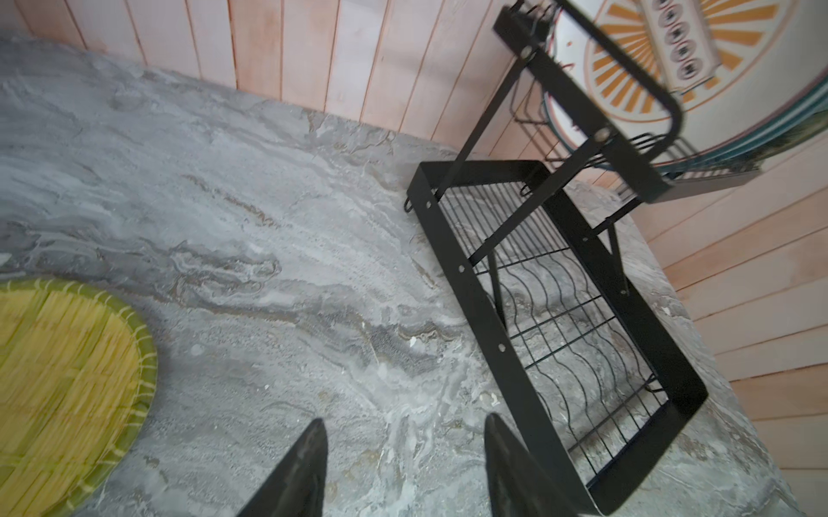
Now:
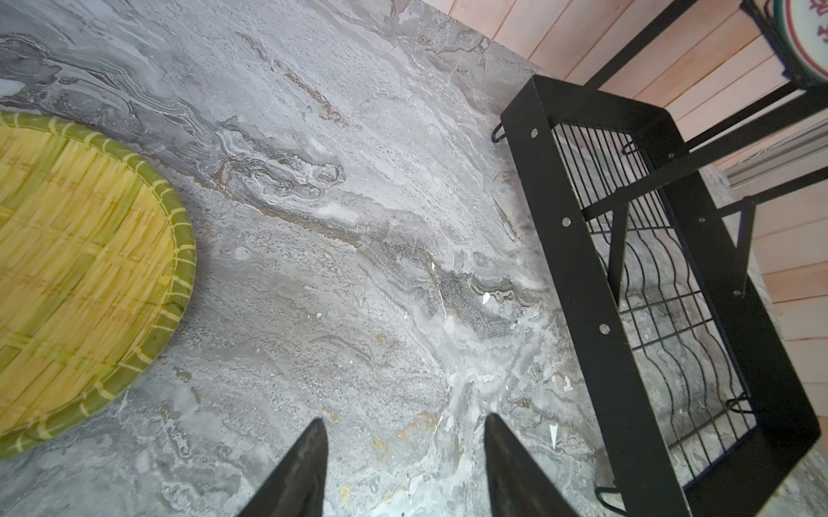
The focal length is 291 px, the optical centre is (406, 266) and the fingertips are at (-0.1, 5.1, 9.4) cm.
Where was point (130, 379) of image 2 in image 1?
[107, 472]
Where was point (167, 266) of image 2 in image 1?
[134, 373]
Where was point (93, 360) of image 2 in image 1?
[75, 464]
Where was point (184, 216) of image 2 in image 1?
[146, 331]
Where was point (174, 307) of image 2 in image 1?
[141, 405]
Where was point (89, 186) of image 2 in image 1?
[67, 324]
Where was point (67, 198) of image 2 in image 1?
[49, 337]
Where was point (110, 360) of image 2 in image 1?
[90, 460]
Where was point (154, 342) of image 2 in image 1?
[126, 437]
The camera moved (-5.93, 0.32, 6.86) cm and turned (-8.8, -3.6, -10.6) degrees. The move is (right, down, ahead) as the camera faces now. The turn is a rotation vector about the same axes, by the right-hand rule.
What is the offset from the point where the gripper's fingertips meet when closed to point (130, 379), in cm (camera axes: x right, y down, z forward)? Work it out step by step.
Same point in image 1: (107, 472)
Lens distortion: small, but non-square pixels can throw off triangulation
Estimated depth ≈ 15.6 cm
Right of the camera ≈ -14.9 cm
Down from the camera ≈ 5.7 cm
From the fingertips = (right, down, depth) - fingertips = (-14.9, 5.7, 15.6) - (-0.1, 5.1, 9.4) = (-14.8, 0.6, 6.2) cm
Between the fingers? no
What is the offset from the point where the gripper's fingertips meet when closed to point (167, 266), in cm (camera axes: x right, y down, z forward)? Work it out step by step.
Same point in image 1: (134, 373)
Lens distortion: small, but non-square pixels can throw off triangulation
Estimated depth ≈ 18.1 cm
Right of the camera = (x - centre x) × depth / focal length = (167 - 406) × 18.1 / 291 = -14.9 cm
Down from the camera = (y - centre y) × depth / focal length = (266 - 266) × 18.1 / 291 = 0.0 cm
From the fingertips = (right, down, depth) - fingertips = (-14.9, 0.0, 18.1) - (-0.1, 5.1, 9.4) = (-14.8, -5.1, 8.7) cm
Between the fingers? no
